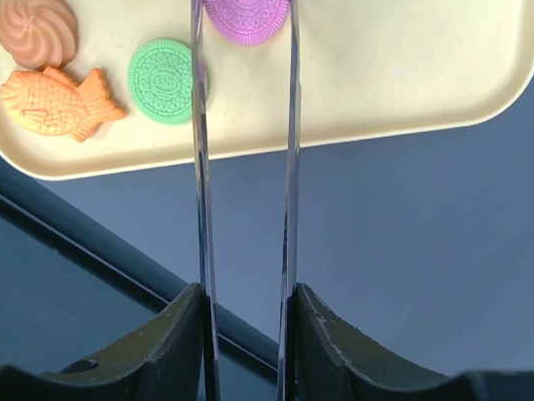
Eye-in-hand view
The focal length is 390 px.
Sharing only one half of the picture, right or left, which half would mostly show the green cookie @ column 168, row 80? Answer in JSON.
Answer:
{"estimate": "left"}
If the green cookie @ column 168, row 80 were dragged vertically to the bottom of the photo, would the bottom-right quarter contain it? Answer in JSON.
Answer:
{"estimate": "no"}
